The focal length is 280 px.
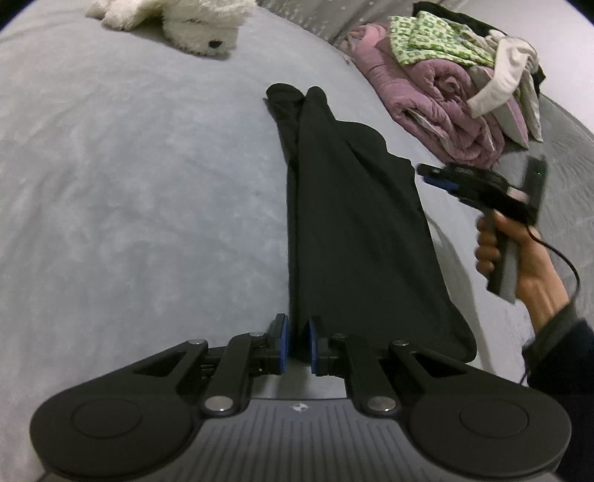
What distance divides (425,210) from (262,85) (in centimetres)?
32.9

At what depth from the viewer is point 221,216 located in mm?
179

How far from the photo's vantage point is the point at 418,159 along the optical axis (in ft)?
2.033

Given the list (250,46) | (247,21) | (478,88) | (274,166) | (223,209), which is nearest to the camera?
(223,209)

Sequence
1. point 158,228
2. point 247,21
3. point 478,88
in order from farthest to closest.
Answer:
point 478,88 > point 247,21 > point 158,228

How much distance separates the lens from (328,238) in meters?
0.219

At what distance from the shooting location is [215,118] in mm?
231

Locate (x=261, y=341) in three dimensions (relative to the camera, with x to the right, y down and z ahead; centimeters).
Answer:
(-1.5, 3.3, 10.4)

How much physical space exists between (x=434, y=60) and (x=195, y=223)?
0.890m

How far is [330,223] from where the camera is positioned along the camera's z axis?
0.749ft

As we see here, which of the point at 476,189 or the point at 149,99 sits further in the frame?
the point at 476,189

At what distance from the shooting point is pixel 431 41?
640 mm

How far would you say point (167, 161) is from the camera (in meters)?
0.174

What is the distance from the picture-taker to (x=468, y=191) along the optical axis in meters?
0.301

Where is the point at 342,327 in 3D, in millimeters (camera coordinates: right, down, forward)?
(29, 48, 183)

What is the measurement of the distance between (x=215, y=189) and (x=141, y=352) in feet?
0.404

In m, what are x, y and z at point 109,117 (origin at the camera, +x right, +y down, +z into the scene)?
(-0.147, -0.108, 0.157)

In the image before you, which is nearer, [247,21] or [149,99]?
[149,99]

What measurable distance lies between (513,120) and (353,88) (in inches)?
24.40

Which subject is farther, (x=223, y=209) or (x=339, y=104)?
(x=339, y=104)

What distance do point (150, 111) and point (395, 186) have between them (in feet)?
0.939

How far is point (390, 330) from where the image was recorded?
0.208 meters

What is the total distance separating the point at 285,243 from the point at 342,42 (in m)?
2.287
